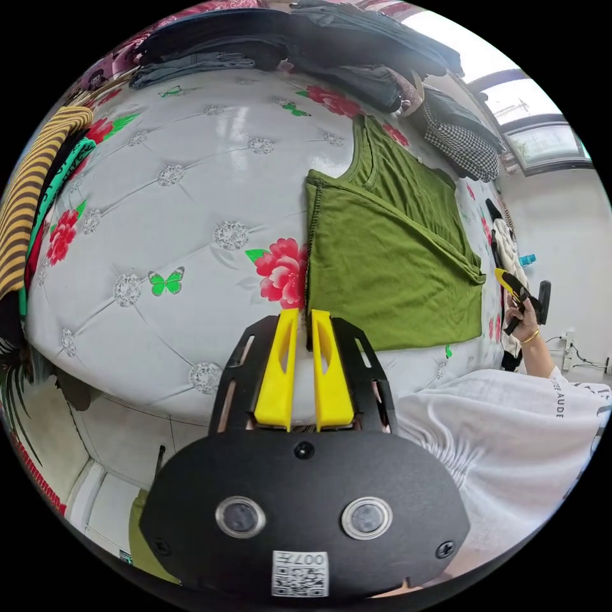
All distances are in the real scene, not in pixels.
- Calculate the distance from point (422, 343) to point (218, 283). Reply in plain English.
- Point (422, 343) and point (218, 283) sit about 0.334 m from each other.
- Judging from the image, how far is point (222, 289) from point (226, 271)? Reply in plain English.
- Point (226, 271) lies at a distance from point (222, 289) of about 0.020 m.
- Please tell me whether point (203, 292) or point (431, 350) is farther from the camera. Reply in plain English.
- For point (203, 292) versus point (431, 350), the deeper object is point (431, 350).
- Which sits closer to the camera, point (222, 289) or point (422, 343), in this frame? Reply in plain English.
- Of point (422, 343) and point (222, 289), the one nearer the lens is point (222, 289).
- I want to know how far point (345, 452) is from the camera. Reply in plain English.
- The estimated depth of point (345, 452) from the camera is 0.045 m.
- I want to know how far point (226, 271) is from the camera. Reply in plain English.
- In camera coordinates, point (226, 271) has a depth of 0.181 m.
